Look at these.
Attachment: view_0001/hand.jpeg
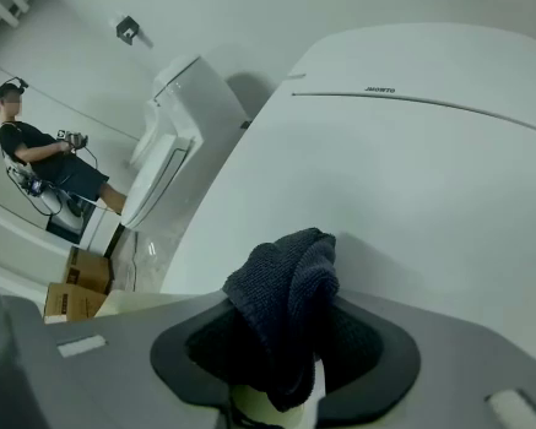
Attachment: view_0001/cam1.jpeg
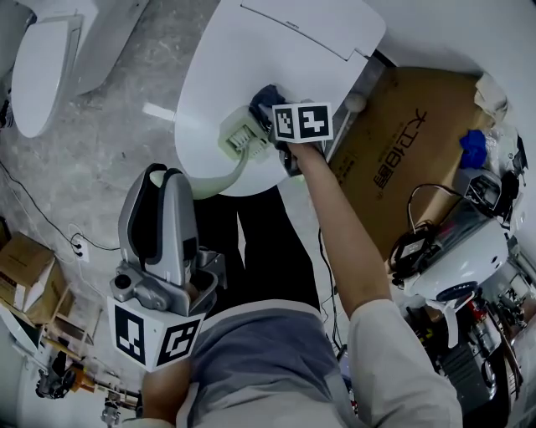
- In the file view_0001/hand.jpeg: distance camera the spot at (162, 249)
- about 134.8 cm
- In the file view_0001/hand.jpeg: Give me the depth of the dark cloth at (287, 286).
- about 9.5 cm
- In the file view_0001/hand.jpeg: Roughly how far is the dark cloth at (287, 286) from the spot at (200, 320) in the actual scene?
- about 4.6 cm
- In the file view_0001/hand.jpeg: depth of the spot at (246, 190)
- about 22.1 cm
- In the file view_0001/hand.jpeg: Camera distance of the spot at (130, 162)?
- about 146.0 cm
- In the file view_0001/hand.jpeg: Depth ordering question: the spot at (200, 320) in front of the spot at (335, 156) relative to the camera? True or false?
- true
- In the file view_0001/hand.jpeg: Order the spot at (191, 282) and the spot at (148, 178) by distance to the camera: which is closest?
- the spot at (191, 282)
